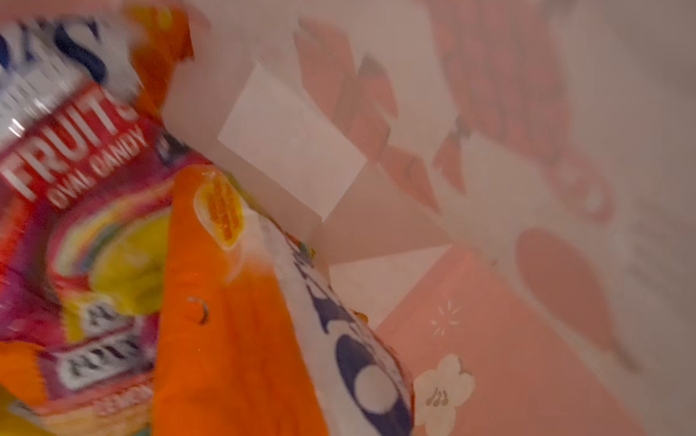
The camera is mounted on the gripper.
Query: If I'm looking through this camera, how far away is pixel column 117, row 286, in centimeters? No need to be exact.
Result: 11
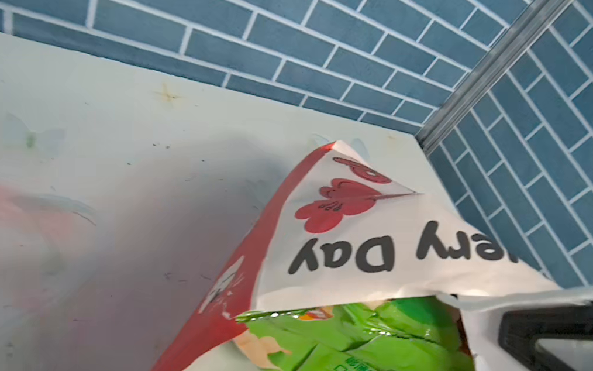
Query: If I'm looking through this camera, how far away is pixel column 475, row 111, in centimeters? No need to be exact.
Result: 73
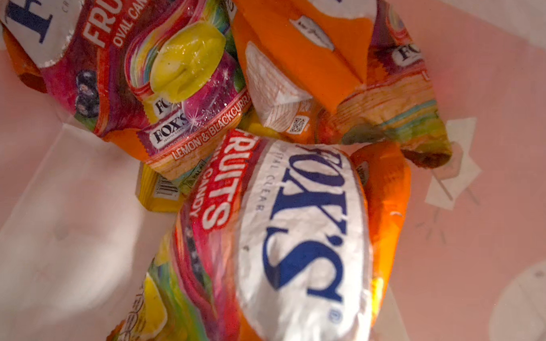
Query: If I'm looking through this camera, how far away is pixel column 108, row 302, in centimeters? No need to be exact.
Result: 14
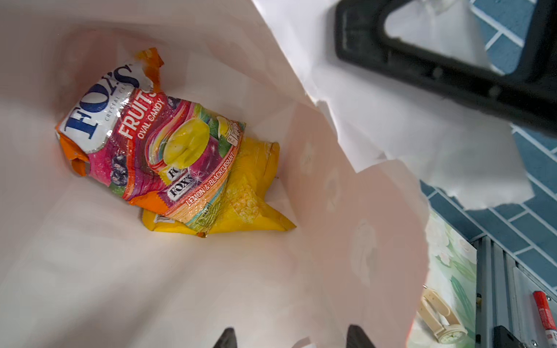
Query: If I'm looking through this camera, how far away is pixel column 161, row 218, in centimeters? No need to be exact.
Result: 23
